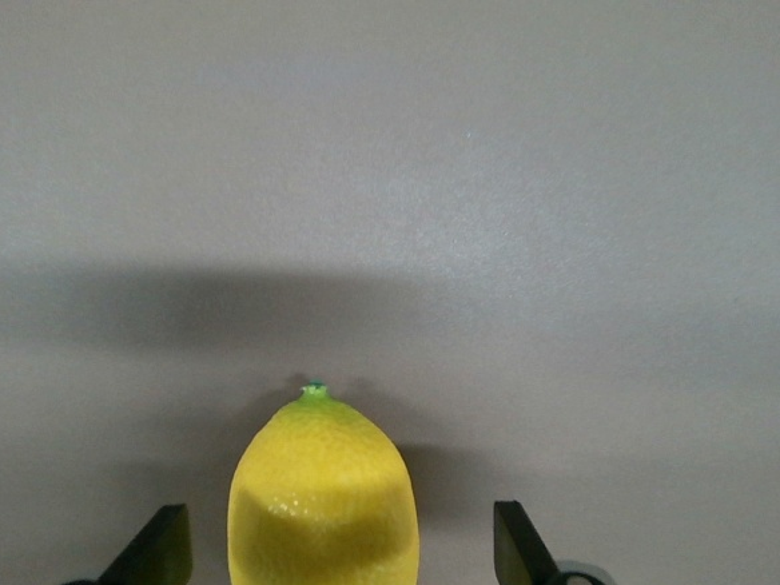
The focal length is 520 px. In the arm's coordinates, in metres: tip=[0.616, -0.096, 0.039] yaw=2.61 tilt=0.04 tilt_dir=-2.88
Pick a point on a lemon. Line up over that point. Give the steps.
Lemon: at (323, 516)
Where the gripper would land: (343, 510)
Gap right in the image ≈ -0.005 m
Gap up in the image ≈ 0.006 m
Image right, in the arm's axes = (cos(yaw), sin(yaw)) = (cos(2.61), sin(2.61)) = (-0.862, 0.507)
Image up, in the arm's axes = (-sin(yaw), cos(yaw)) = (-0.507, -0.862)
Move = gap right × image right + gap up × image up = -0.005 × (-0.862, 0.507) + 0.006 × (-0.507, -0.862) = (0.001, -0.008) m
New position = tip + move = (0.616, -0.096) + (0.001, -0.008) = (0.617, -0.104) m
Length of the move = √(0.001² + (-0.008)²) = 0.008 m
Lined up to begin with (within 0.02 m)? 0.008 < 0.02, so yes
